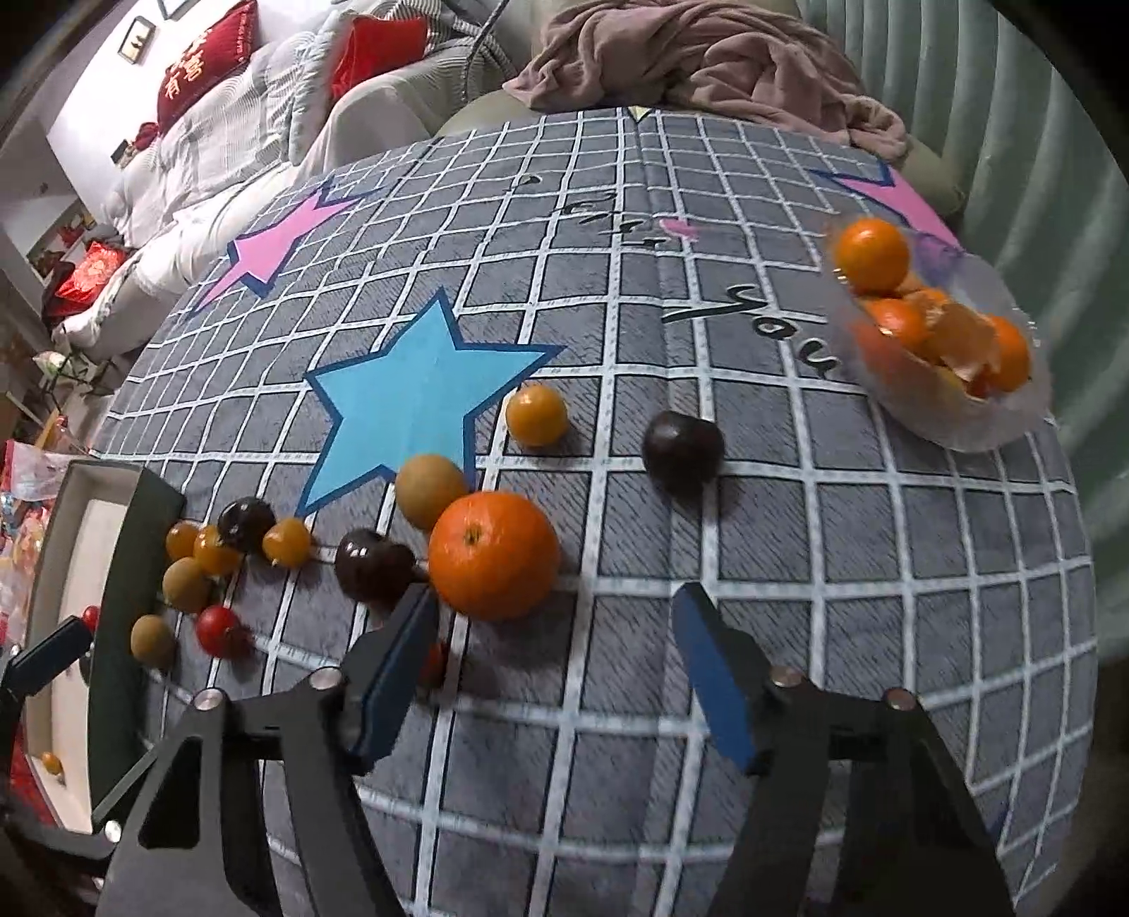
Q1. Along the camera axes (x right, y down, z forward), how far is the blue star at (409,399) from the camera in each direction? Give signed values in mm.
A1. (-64, -37, 182)

